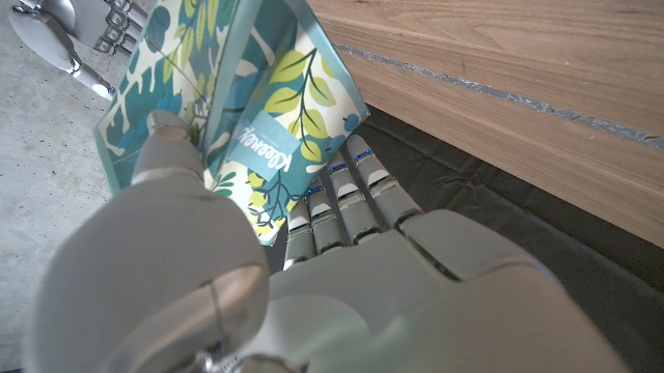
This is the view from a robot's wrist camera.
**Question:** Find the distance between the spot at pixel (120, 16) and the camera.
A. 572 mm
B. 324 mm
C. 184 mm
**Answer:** B

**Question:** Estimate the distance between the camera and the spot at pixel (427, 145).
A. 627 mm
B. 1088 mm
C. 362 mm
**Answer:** A

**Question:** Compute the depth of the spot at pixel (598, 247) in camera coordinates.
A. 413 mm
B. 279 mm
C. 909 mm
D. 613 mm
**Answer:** A

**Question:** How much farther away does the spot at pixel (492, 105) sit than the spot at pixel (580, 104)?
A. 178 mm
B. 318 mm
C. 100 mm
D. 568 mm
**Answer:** C

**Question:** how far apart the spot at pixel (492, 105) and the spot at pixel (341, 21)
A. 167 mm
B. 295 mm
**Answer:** B

